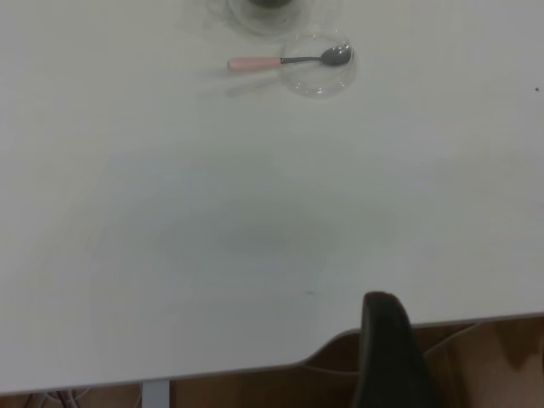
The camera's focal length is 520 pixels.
Q1. Find out if point (161, 315) is farther than 900 mm from the camera
Reply YES or NO.
A1. NO.

Q2. How far are point (461, 320) and point (161, 315) from each other, in mm?
A2. ~268 mm

Q3. Say the depth of point (461, 320). Use mm.
A3. Somewhere near 469 mm.

